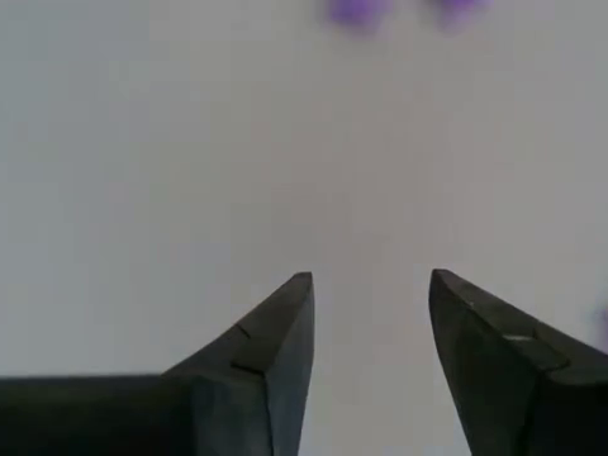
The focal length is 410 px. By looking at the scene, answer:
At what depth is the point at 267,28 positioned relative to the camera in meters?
0.17

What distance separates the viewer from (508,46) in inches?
7.34

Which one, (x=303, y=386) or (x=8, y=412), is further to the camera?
(x=303, y=386)

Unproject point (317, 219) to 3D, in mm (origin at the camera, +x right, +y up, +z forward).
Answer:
(6, 4, 188)

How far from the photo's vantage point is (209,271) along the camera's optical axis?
0.19 meters

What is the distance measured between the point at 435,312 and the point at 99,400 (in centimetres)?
7.9

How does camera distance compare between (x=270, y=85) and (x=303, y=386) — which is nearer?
(x=303, y=386)

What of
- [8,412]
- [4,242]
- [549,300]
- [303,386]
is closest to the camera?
[8,412]

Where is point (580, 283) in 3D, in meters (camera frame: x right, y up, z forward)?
(0.145, -0.029, 0.206)

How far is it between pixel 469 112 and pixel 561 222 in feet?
0.25

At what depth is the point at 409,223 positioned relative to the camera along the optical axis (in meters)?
0.19

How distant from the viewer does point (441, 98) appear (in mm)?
187

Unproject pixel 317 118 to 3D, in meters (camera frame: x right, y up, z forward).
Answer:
(0.006, 0.048, 0.182)

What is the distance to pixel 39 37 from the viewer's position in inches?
6.54

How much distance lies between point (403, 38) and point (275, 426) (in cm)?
17.1

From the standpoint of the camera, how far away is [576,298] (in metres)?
0.21

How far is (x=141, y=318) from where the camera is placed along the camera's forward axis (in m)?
0.18

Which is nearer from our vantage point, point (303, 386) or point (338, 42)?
point (303, 386)

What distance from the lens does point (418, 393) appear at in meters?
0.20

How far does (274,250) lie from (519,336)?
130 millimetres

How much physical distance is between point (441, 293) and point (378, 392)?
0.416 ft

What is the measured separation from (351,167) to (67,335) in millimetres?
144

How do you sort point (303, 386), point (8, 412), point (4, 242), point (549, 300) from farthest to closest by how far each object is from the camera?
point (549, 300) > point (4, 242) > point (303, 386) > point (8, 412)
